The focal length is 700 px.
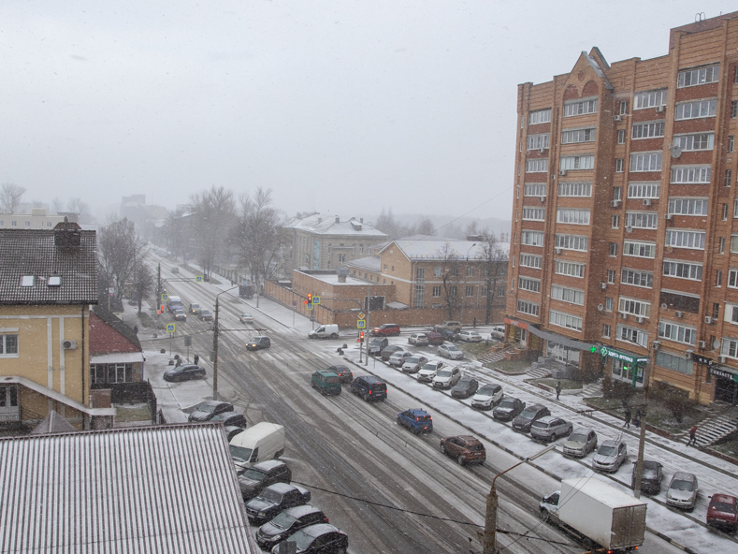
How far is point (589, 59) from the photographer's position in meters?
47.4

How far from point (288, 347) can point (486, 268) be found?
22319 millimetres

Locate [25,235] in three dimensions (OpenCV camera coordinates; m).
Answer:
(-16.27, -1.93, 32.81)

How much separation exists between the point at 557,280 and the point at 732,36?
18880mm

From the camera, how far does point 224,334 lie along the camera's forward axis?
6045 centimetres

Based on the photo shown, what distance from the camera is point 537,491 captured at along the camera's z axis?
29.0 meters

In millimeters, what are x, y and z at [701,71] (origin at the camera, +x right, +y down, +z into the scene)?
(18828, -11571, 39981)

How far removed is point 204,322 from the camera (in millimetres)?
66645

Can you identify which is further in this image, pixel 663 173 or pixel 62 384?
pixel 663 173

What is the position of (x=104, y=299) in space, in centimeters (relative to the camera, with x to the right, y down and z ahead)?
(-2450, 219, 6402)

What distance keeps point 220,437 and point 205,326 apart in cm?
5008

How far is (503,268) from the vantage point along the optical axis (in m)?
70.3

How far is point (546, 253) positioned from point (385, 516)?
30191 mm

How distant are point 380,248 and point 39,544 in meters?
62.6

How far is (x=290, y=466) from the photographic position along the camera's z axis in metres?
30.0

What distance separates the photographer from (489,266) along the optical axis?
6789 cm

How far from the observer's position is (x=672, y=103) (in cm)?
4147

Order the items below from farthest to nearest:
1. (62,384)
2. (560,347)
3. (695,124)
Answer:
1. (560,347)
2. (695,124)
3. (62,384)

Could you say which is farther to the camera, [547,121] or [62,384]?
[547,121]

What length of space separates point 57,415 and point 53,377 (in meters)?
5.40

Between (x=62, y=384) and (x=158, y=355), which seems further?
(x=158, y=355)

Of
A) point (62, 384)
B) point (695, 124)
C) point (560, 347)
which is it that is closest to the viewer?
point (62, 384)

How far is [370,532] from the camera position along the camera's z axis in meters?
24.4
